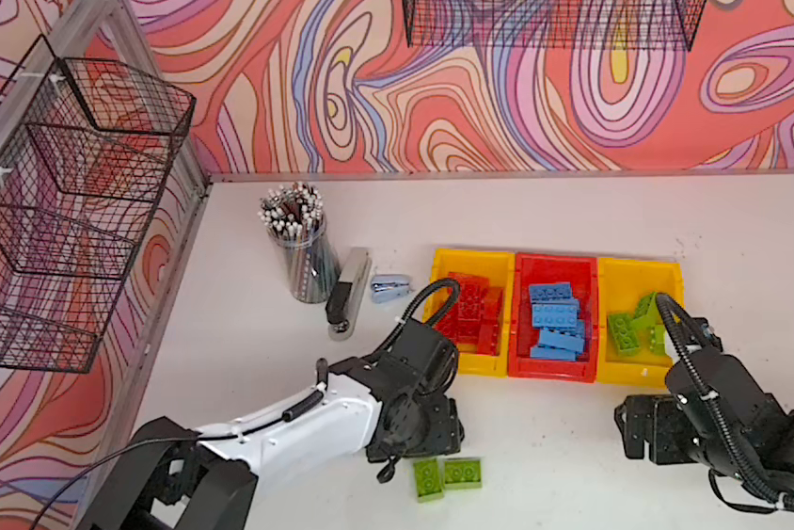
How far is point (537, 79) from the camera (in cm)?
115.3
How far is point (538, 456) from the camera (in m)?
0.914
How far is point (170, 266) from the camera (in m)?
1.172
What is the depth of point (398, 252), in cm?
113.0
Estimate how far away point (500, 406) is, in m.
0.951
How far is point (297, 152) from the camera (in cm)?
124.9
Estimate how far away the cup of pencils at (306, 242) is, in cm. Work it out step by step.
True span ~ 19.1 cm
Edges: (282, 184), (330, 299)
Apparent span = sqrt((330 - 282)**2 + (299 - 184)**2) = 125 px
Focal length ~ 690 px
Distance from the camera = focal length * true span / apparent span = 690 * 19.1 / 125 = 105.4 cm
